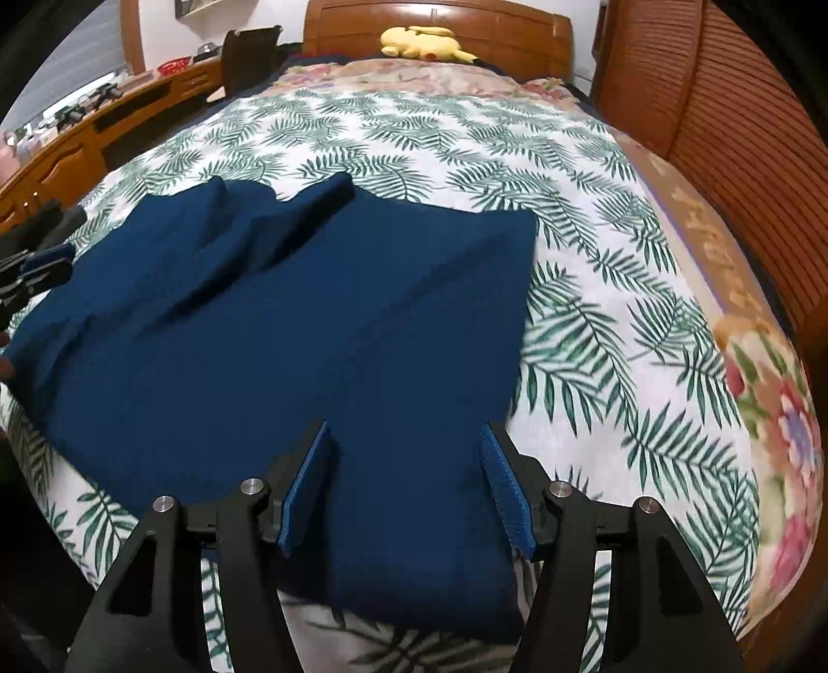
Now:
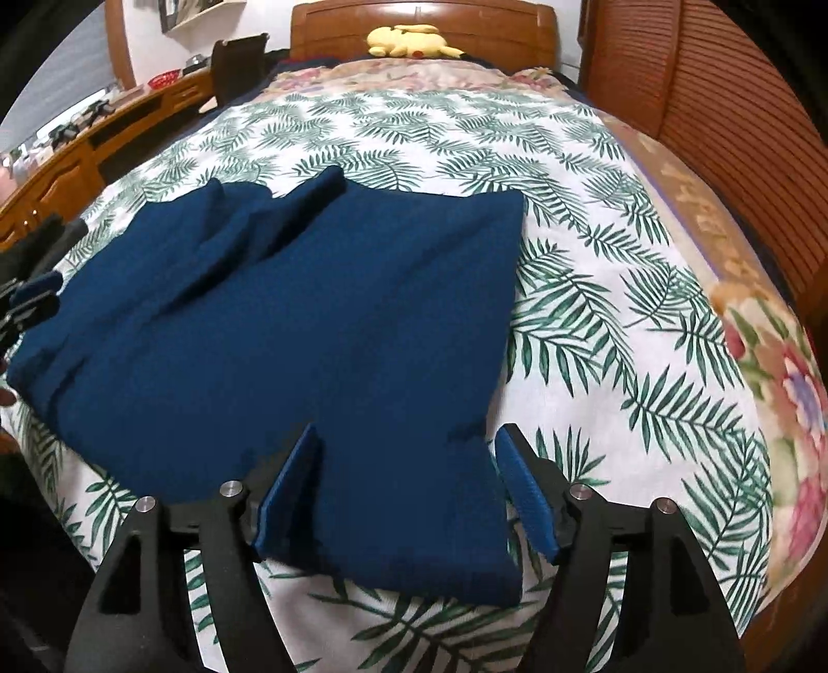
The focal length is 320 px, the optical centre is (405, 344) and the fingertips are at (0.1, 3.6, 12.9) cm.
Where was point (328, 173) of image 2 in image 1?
[337, 178]
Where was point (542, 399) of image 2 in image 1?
[546, 438]
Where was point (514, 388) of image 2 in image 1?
[519, 423]
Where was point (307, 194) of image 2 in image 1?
[315, 200]
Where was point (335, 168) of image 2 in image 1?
[343, 174]
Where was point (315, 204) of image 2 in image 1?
[323, 210]
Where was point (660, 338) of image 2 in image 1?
[663, 373]
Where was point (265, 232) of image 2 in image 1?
[269, 237]
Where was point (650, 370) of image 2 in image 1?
[651, 406]
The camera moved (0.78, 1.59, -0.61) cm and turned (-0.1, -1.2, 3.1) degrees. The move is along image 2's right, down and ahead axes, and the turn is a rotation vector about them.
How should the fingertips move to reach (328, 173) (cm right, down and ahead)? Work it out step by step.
Same point in image 1: (337, 178)
Lens distortion: too large to triangulate
Estimated depth ≈ 26.3 cm
Right of the camera ≈ -7.2 cm
Down from the camera ≈ -16.0 cm
Offset = (right, down, depth) − fingertips = (-7.2, -16.0, 26.3) − (0.1, 3.6, 12.9) = (-7.3, -19.6, 13.4) cm
Between the fingers? no
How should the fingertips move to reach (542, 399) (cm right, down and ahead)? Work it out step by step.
Same point in image 1: (546, 438)
Lens distortion: too large to triangulate
Estimated depth ≈ 16.6 cm
Right of the camera ≈ 7.7 cm
Down from the camera ≈ 3.1 cm
Offset = (right, down, depth) − fingertips = (7.7, 3.1, 16.6) − (0.1, 3.6, 12.9) = (7.6, -0.5, 3.7) cm
Between the fingers? no
